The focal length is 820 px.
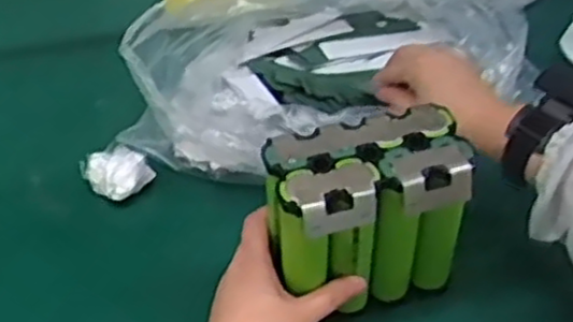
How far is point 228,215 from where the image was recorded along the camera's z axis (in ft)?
2.279

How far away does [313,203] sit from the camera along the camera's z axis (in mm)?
527

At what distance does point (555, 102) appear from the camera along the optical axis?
2.088ft

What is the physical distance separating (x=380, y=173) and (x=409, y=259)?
8.6cm

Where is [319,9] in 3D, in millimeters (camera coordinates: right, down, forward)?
(34, -154, 835)

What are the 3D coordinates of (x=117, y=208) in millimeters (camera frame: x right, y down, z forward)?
(-145, 41, 718)

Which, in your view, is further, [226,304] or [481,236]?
[481,236]

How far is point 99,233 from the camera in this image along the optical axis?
0.694 meters

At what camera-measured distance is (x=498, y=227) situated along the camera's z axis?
699mm

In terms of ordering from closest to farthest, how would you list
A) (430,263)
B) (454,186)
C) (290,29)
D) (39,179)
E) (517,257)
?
(454,186) < (430,263) < (517,257) < (39,179) < (290,29)

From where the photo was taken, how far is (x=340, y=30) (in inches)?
33.99

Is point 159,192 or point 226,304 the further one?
point 159,192

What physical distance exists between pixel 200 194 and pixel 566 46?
0.427m

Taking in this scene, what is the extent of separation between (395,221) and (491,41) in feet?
0.974

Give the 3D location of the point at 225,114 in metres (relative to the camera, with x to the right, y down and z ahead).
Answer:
(-0.051, -0.039, 0.697)

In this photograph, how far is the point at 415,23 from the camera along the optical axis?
88.6cm

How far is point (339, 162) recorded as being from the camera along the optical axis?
0.554 metres

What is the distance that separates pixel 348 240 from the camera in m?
0.571

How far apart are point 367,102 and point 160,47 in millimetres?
193

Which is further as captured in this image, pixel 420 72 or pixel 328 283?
pixel 420 72

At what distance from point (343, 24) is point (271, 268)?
366mm

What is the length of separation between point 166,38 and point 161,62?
23mm

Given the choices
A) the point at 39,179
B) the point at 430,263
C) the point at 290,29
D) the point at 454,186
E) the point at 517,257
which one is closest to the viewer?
the point at 454,186
